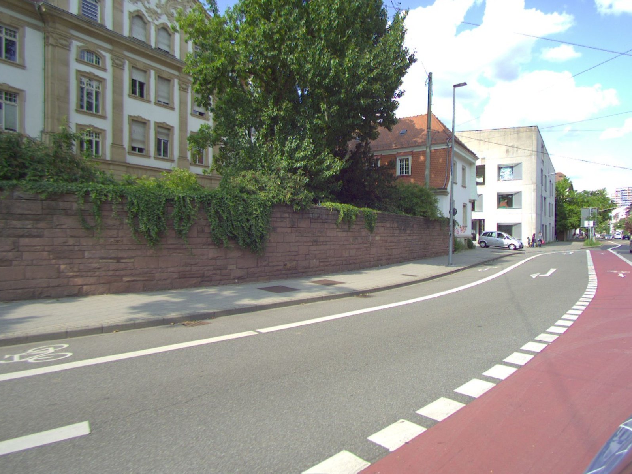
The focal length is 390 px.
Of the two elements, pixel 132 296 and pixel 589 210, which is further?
pixel 589 210

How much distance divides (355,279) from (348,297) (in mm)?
2477

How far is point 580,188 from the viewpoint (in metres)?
72.6

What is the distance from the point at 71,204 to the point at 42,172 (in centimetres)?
93

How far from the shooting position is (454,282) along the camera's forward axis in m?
13.5

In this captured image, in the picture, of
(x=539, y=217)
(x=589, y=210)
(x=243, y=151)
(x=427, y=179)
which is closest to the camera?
(x=243, y=151)

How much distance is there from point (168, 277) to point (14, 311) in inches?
131

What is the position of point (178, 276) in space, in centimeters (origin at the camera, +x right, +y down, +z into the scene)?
(-360, 99, 1029)

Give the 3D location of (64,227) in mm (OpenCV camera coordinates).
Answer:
(-5619, -201, 8806)

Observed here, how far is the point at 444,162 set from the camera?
28.7 meters

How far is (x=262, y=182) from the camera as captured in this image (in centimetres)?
1262

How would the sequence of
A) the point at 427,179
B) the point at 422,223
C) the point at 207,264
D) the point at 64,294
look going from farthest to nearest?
the point at 427,179 > the point at 422,223 > the point at 207,264 > the point at 64,294

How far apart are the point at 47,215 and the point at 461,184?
29933mm

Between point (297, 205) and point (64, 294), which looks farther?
point (297, 205)

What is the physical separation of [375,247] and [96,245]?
36.6 ft

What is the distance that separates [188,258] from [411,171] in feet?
75.4

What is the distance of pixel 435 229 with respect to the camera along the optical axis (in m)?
24.1

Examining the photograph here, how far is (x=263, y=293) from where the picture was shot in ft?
32.3

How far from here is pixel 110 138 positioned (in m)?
29.3

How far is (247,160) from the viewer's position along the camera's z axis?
16406 mm

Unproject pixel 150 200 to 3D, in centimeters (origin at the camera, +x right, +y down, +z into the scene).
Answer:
(-408, -86, 968)

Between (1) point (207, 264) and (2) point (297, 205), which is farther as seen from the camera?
(2) point (297, 205)

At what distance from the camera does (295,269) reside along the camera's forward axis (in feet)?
42.9
